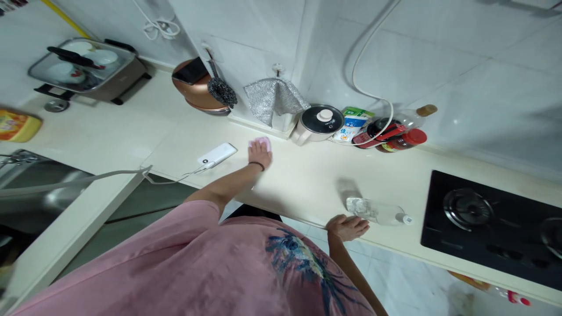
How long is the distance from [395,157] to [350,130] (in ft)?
0.898

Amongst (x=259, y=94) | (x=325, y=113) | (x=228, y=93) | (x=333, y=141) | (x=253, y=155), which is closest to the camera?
(x=259, y=94)

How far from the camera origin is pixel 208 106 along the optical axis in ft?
1.842

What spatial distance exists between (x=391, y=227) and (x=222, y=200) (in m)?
0.673

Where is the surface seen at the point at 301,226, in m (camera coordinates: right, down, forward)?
(0.195, 0.873, 1.336)

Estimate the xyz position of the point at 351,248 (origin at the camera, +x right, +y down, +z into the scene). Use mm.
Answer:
(695, 1183, 1366)

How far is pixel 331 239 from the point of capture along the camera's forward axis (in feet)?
1.578

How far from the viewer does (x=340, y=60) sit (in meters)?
0.380

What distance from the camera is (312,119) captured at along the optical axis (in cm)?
56.5

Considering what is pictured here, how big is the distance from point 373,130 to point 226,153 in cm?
57.5

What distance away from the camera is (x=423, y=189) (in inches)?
24.68

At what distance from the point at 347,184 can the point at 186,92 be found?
765 mm

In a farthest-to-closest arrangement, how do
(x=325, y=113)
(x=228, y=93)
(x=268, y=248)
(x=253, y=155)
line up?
(x=253, y=155) → (x=325, y=113) → (x=228, y=93) → (x=268, y=248)

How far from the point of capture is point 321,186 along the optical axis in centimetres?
59.7

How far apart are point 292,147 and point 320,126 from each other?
16.4 centimetres

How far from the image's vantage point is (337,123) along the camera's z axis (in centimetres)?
56.3

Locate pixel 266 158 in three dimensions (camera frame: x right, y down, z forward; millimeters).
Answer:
(-60, 10, 565)

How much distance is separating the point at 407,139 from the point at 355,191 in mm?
328

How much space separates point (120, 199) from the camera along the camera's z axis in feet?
1.845

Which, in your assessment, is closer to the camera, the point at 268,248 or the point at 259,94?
the point at 268,248

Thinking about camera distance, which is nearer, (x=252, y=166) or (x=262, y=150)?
(x=252, y=166)

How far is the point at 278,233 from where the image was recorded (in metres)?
0.236
